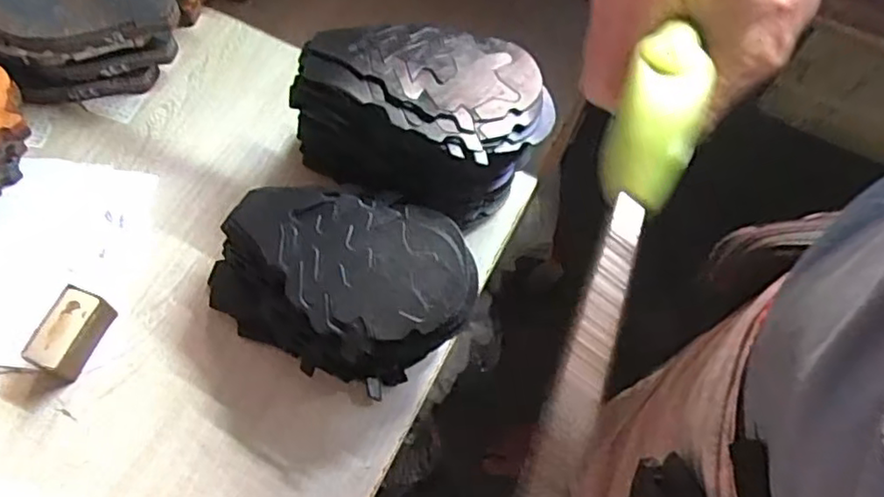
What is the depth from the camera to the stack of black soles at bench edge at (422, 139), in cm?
55.0
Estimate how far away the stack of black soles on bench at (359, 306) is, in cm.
50.4
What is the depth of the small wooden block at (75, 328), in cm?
53.4
